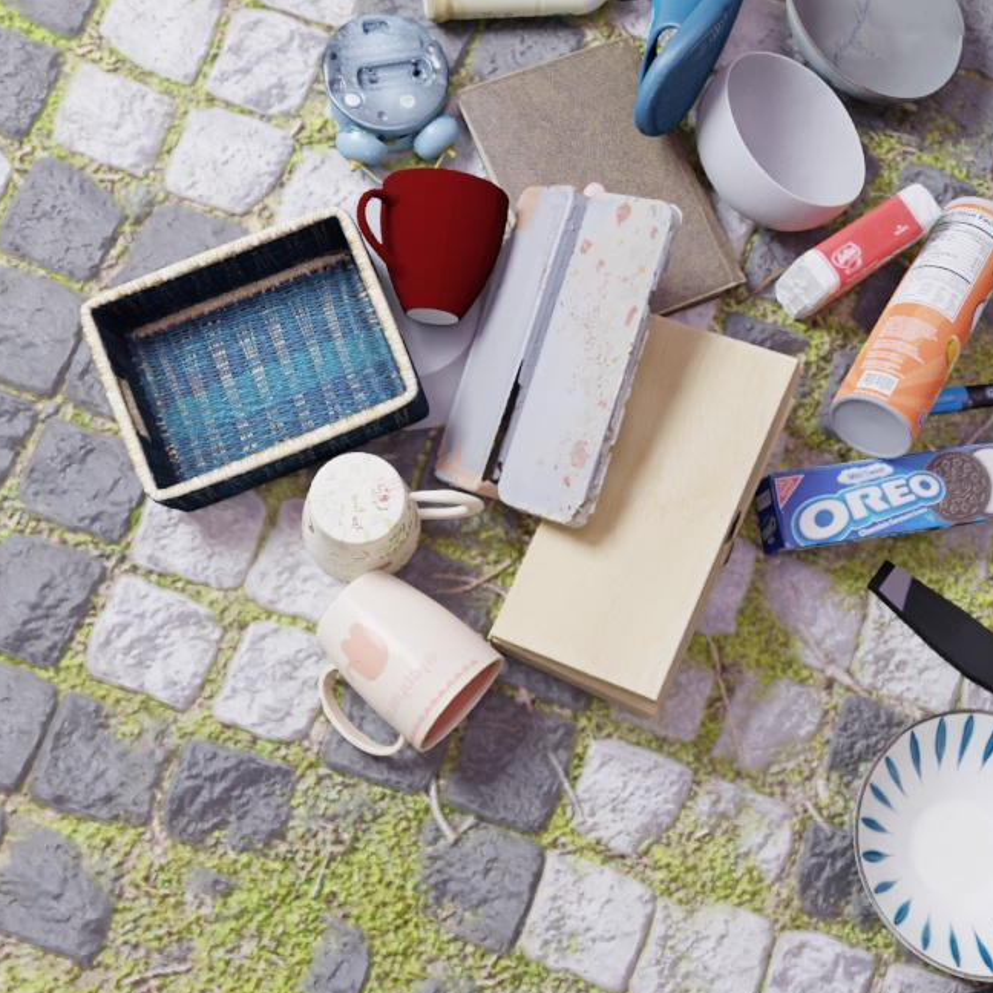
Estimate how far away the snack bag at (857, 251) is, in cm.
103.3
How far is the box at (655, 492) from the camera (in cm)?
94.7
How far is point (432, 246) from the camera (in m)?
0.899
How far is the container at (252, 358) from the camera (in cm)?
93.3
